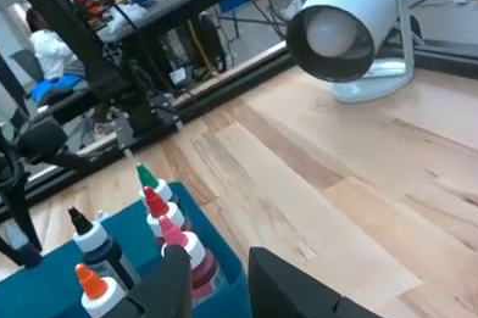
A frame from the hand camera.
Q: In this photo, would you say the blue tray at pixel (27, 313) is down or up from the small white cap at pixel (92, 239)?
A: Down.
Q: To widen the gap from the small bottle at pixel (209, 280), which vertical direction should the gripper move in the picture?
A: Up.
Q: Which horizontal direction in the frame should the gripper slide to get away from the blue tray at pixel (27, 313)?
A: Right.
